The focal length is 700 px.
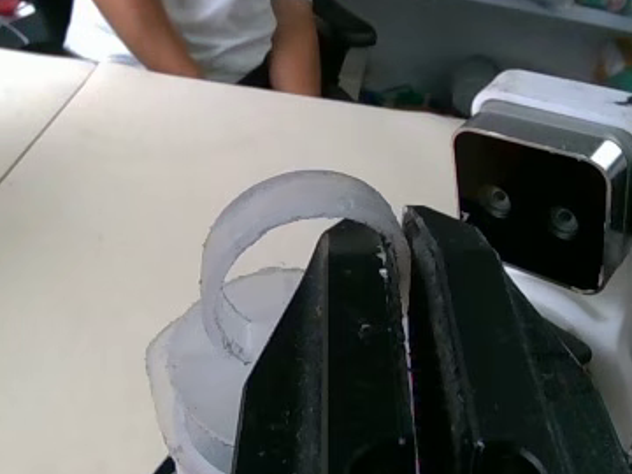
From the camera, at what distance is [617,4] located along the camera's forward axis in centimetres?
131.4

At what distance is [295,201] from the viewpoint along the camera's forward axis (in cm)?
8.9

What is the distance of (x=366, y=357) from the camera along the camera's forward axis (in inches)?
2.59

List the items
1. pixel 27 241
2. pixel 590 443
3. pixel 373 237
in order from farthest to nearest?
1. pixel 27 241
2. pixel 373 237
3. pixel 590 443

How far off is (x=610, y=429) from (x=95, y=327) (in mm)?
341

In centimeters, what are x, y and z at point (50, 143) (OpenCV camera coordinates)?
(-20.0, -7.1, 52.1)

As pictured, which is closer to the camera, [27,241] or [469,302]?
[469,302]

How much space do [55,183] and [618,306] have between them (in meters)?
0.399

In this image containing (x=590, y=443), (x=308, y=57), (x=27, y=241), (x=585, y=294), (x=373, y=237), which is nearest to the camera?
(x=590, y=443)

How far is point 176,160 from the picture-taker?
53.3 centimetres

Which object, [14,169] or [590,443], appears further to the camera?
[14,169]

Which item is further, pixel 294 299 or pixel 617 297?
pixel 617 297

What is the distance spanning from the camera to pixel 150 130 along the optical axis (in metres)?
0.567

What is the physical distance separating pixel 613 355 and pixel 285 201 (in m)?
0.120

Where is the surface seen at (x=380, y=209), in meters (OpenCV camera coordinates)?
(0.008, -0.004, 0.089)

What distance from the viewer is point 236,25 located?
949 mm

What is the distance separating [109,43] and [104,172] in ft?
1.476

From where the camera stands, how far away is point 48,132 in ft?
1.749

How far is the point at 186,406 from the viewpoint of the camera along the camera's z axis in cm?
9.9

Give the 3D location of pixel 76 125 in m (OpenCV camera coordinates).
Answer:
(-0.190, -0.089, 0.549)

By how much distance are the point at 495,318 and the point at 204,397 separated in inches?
1.81

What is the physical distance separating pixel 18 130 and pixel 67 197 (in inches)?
4.01

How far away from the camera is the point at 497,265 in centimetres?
8.0
